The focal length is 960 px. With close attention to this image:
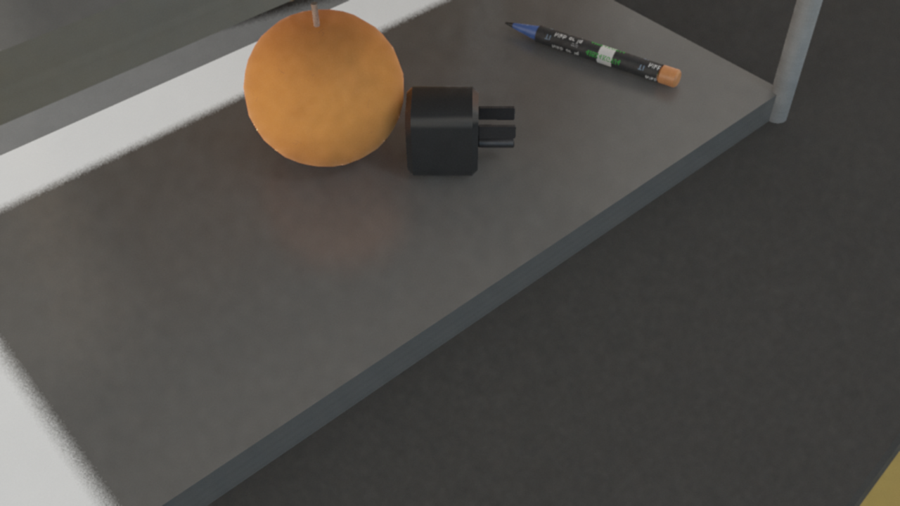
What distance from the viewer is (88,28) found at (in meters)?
0.200

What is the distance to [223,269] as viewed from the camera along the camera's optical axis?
38.2 centimetres

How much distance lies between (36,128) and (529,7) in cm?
26.0

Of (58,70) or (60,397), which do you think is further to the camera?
(60,397)

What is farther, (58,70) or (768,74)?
(768,74)

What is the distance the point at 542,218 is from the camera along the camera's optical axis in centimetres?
40.1

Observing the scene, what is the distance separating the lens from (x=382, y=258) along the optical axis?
15.18 inches

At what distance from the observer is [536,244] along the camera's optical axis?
39.0 cm

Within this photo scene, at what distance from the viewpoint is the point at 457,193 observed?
1.352ft

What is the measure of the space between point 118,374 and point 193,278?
51mm

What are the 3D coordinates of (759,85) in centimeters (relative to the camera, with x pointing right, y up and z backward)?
(15.0, 8.1, -46.4)

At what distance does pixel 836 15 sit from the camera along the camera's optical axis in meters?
0.535

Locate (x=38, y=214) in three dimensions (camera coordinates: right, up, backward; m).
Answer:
(-0.174, 0.016, -0.405)

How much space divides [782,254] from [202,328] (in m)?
0.241

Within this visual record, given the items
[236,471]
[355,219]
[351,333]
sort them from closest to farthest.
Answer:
[236,471] < [351,333] < [355,219]

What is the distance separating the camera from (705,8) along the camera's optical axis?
0.542m

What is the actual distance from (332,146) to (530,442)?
0.144m
